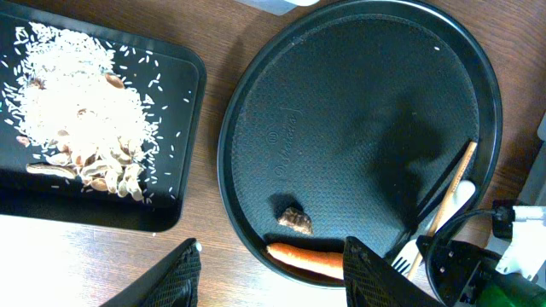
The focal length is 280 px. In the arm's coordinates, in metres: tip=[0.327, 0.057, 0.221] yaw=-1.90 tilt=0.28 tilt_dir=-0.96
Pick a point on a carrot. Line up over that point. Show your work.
Carrot: at (321, 263)
Spot straight below the gripper: (238, 138)
Error right in the image ≈ 0.099 m
Error up in the image ≈ -0.157 m
Image right, in the arm's axes = (cos(yaw), sin(yaw)) = (cos(-1.90), sin(-1.90)) = (-0.323, -0.946)
Image up, in the arm's axes = (-sin(yaw), cos(yaw)) = (0.946, -0.323)
Move = error right × image right + error up × image up = 0.099 × (-0.323, -0.946) + (-0.157) × (0.946, -0.323) = (-0.180, -0.043) m
Goal = tip + move = (0.327, 0.057) + (-0.180, -0.043) = (0.147, 0.014) m
Length of the move = √((-0.180)² + (-0.043)²) = 0.185 m
Lined up already (within 0.02 m)? 0.185 ≥ 0.02, so no
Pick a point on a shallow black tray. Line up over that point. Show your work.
Shallow black tray: at (367, 97)
Spot straight below the gripper: (238, 138)
Error right in the image ≈ 0.151 m
Error up in the image ≈ 0.046 m
Image right, in the arm's axes = (cos(yaw), sin(yaw)) = (cos(-1.90), sin(-1.90)) = (-0.323, -0.946)
Image up, in the arm's axes = (-sin(yaw), cos(yaw)) = (0.946, -0.323)
Move = error right × image right + error up × image up = 0.151 × (-0.323, -0.946) + 0.046 × (0.946, -0.323) = (-0.005, -0.158) m
Goal = tip + move = (0.327, 0.057) + (-0.005, -0.158) = (0.322, -0.101) m
Length of the move = √((-0.005)² + (-0.158)²) = 0.158 m
Lined up already (within 0.02 m)? 0.158 ≥ 0.02, so no
